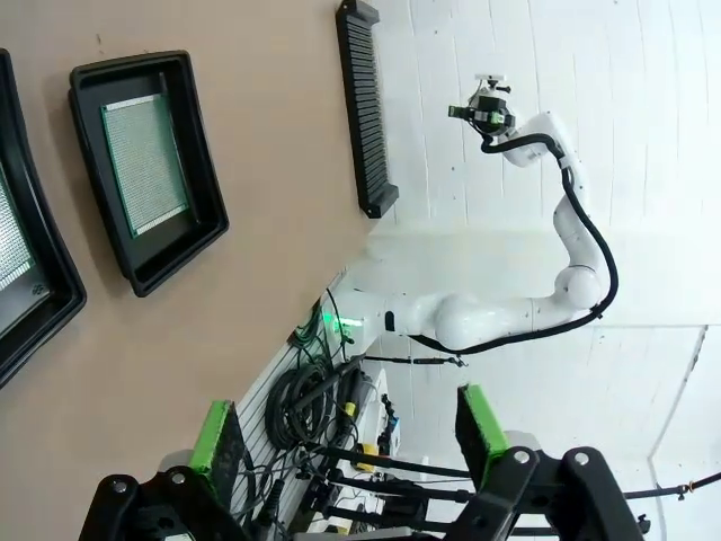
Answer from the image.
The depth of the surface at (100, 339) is 282 mm.
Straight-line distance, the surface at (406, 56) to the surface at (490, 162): 657 mm.
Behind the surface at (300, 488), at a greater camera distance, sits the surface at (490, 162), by 951 mm.
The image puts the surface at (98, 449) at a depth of 267 mm.
